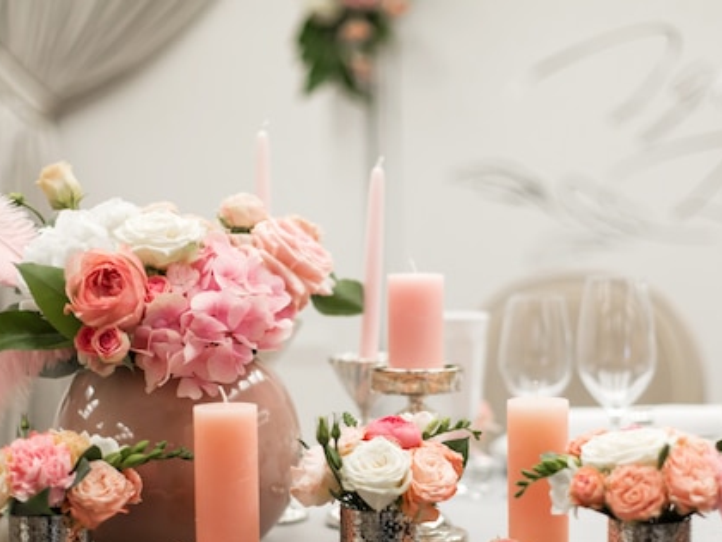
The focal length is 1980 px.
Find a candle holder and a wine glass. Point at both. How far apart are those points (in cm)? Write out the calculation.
Candle holder: pixel (416, 405), depth ≈ 240.7 cm
Wine glass: pixel (616, 343), depth ≈ 260.2 cm
Difference in the image plane ≈ 27.0 cm
Depth difference = 260.2 - 240.7 = 19.5 cm
Total distance = sqrt(difference in the image plane^2 + depth difference^2) = sqrt(27.0^2 + 19.5^2) = 33.3 cm
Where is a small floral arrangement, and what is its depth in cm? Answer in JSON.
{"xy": [52, 477], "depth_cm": 203.1}
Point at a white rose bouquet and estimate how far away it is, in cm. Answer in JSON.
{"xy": [385, 463], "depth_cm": 206.5}
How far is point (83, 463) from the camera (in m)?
2.071
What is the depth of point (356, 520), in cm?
210.6
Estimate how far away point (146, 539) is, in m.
2.257
